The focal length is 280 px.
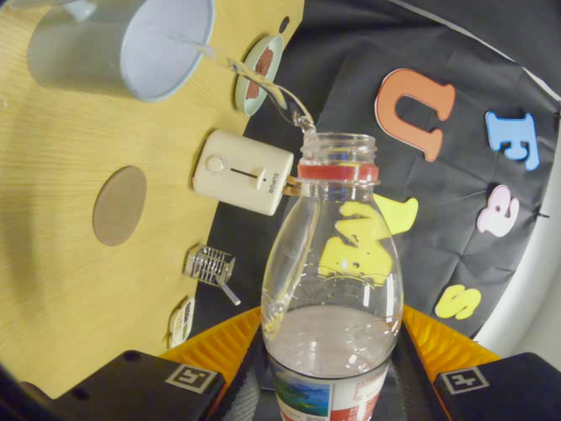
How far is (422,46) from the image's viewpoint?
72.4cm

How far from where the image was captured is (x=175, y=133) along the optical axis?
0.333m

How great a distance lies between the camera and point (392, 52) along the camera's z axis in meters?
0.738

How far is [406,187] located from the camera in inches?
33.89

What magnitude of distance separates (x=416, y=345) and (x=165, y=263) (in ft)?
1.518

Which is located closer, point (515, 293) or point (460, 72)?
point (460, 72)

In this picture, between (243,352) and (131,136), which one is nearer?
(243,352)

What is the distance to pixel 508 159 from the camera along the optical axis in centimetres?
87.9

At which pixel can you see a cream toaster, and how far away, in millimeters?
(243, 172), 450 millimeters

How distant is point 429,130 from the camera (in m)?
0.820

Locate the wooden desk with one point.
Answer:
[35,240]

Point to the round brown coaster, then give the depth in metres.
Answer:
[119,205], 0.266 metres

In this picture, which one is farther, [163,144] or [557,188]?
[557,188]

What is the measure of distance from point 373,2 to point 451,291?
139.5cm

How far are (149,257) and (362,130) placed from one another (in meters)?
0.712

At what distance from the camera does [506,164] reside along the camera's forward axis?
88.4 cm

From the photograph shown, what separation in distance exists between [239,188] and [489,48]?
1.181m

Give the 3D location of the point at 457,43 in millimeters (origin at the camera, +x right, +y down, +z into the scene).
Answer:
(642, -745, 710)

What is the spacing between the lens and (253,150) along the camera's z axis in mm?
456

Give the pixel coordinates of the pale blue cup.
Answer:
(121, 41)

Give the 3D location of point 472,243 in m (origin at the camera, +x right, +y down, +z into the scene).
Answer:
(0.797, 0.174, 0.956)
